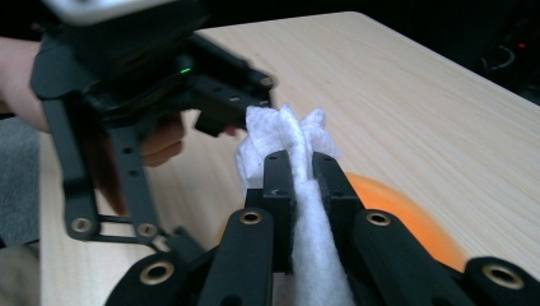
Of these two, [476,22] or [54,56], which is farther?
[476,22]

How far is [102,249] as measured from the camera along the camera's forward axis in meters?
0.200

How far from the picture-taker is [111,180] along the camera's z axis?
0.131 m

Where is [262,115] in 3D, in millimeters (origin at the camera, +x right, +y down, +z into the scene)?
(-3, -18, 132)

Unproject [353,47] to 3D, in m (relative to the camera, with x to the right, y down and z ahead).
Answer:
(0.146, -0.184, 0.483)

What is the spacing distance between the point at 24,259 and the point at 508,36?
198.7 centimetres

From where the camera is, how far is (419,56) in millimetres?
480

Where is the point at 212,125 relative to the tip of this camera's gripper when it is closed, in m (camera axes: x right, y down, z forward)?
(-0.044, -0.023, 0.055)

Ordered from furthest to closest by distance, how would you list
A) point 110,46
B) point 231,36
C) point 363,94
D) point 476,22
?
point 476,22
point 231,36
point 363,94
point 110,46

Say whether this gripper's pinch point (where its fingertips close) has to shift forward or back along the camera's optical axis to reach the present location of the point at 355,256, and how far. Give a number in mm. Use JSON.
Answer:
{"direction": "back", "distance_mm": 49}

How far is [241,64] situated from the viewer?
15.4 centimetres

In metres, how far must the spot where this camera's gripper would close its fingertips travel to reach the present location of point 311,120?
0.056

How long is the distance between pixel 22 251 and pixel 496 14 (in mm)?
1766

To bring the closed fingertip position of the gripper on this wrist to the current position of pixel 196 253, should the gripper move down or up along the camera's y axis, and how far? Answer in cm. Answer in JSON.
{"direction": "down", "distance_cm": 3.4}

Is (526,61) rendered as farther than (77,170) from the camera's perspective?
Yes

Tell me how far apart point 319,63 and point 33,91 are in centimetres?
38.3

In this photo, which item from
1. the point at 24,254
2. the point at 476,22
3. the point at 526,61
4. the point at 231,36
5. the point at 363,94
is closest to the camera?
the point at 24,254

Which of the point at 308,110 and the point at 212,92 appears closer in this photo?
the point at 212,92

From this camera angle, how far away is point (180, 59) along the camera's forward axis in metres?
0.137

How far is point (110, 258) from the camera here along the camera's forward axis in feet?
0.644

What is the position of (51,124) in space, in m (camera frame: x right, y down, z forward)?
(-0.085, -0.011, 0.107)

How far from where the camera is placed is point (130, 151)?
119 millimetres

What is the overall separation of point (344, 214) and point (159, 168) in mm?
222

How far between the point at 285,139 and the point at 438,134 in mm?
289

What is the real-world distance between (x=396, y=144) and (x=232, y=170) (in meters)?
0.185

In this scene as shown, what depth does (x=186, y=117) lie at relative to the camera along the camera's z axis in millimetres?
315

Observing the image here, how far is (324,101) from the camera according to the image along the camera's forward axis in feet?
1.177
